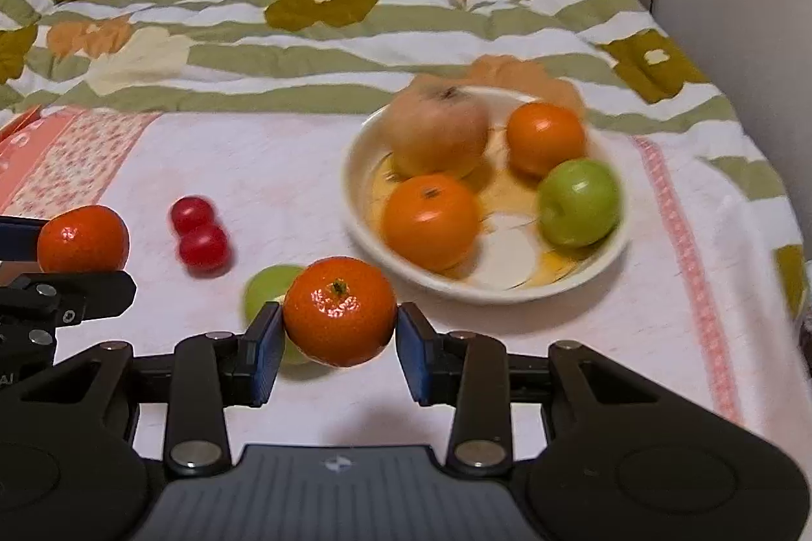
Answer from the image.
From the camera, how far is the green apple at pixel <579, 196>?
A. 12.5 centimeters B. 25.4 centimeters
B
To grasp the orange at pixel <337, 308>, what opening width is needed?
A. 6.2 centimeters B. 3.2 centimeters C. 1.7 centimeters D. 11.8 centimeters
B
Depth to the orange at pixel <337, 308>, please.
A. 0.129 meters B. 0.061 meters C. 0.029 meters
A
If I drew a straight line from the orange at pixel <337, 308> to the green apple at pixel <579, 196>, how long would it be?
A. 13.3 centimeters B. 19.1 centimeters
B
